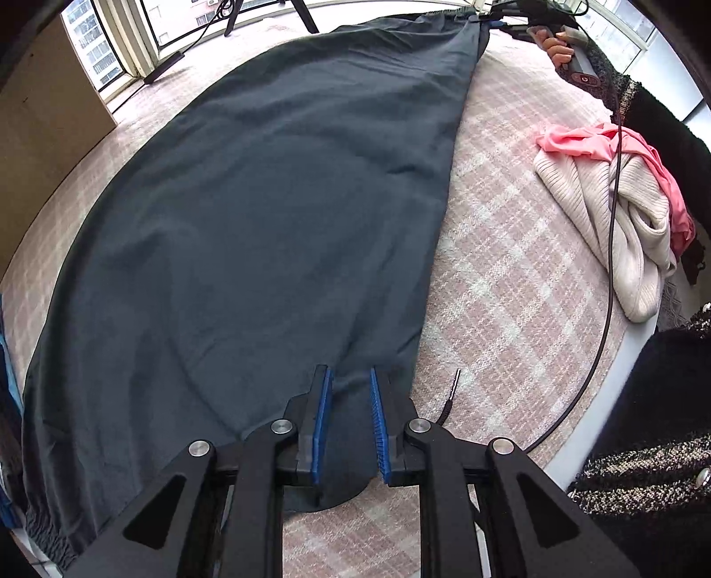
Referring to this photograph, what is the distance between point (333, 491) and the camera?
12.2 centimetres

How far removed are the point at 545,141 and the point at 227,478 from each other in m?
0.322

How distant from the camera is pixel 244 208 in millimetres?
157

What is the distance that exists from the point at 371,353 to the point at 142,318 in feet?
0.479

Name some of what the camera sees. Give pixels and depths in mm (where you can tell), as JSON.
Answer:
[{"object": "cream sweater", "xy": [622, 214]}, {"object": "pink plaid bedspread", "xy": [511, 276], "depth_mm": 161}, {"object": "dark trousers", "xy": [267, 214], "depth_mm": 156}]

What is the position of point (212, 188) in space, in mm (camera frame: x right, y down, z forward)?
(-97, -78, 160)

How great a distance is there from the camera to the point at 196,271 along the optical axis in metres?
0.147

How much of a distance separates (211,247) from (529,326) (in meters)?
0.210

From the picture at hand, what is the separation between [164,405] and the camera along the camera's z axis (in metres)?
0.127

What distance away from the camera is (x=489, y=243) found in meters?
0.165

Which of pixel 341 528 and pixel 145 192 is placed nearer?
pixel 341 528

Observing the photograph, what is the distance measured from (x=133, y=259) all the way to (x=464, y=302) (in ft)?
0.732

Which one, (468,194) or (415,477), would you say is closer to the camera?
(415,477)

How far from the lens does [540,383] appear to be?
145 millimetres

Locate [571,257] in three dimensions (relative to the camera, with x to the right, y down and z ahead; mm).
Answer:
(179, -36, 169)

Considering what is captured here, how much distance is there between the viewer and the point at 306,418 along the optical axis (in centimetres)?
8.2

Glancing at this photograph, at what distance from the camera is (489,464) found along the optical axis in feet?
0.203
